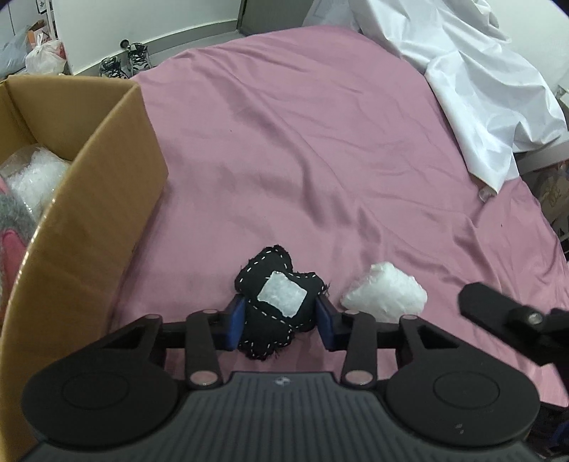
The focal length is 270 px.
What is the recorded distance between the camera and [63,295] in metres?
0.079

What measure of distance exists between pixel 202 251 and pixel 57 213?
0.099 meters

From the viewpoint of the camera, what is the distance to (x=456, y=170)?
254 mm

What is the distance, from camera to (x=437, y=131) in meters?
0.277

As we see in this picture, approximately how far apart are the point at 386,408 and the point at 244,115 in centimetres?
22.1

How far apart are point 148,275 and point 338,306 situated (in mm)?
120

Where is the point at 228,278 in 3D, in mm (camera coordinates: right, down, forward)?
(-32, 25, 158)

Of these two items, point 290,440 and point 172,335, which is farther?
point 172,335

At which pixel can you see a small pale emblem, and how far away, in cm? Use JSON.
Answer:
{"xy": [280, 382], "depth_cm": 5.9}

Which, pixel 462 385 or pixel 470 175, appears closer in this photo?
pixel 462 385

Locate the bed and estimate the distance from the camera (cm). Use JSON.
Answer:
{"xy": [320, 141], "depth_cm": 21.5}

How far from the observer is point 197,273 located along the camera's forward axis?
156 mm

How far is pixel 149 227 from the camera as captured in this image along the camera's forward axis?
16.1 cm

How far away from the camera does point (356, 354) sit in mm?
71

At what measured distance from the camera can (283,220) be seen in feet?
0.587

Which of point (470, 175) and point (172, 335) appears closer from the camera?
point (172, 335)

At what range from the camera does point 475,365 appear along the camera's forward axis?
2.10 inches

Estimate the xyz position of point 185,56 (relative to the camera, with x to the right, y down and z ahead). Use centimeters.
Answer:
(-11.2, -21.1, 24.0)

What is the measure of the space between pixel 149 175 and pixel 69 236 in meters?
0.063
